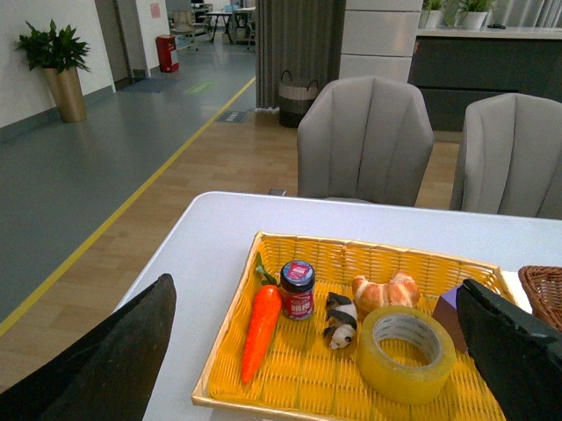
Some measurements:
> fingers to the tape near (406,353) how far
About 42.9 cm.
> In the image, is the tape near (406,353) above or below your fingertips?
Below.
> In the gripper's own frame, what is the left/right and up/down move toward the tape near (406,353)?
Right by 16.0 cm, then down by 32.3 cm.
